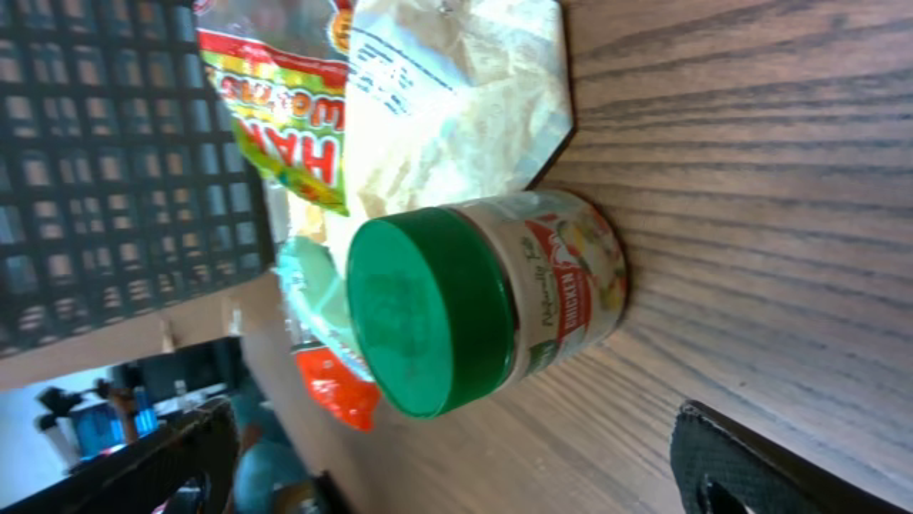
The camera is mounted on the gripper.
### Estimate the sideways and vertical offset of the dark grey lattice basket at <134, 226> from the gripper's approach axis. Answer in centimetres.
Left by 25.7 centimeters, down by 6.1 centimeters.

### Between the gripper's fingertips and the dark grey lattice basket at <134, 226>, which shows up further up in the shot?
The dark grey lattice basket at <134, 226>.

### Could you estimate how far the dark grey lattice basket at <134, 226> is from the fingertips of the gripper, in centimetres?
37.8 centimeters.

